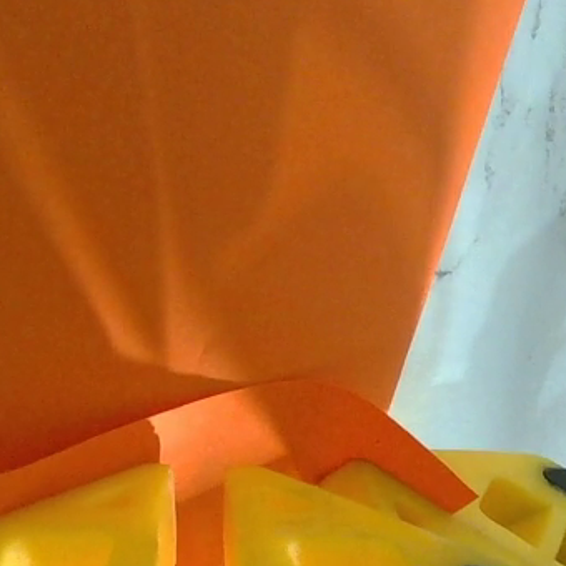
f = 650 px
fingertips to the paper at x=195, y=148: 0.051 m
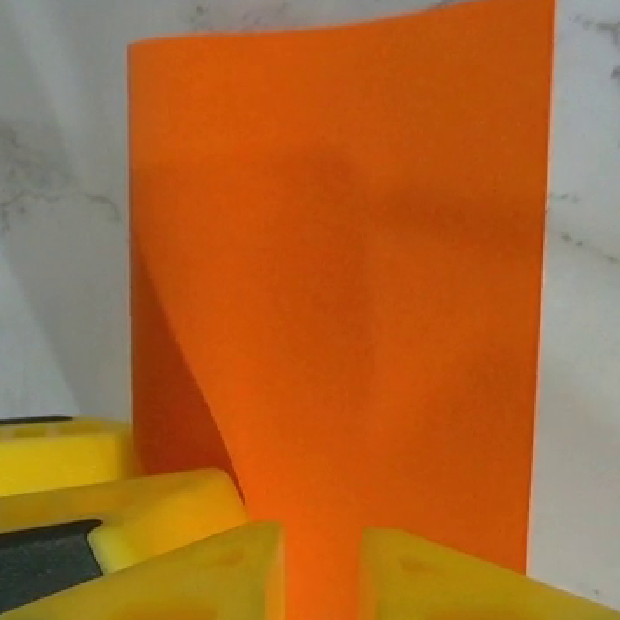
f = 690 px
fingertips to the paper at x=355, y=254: 0.058 m
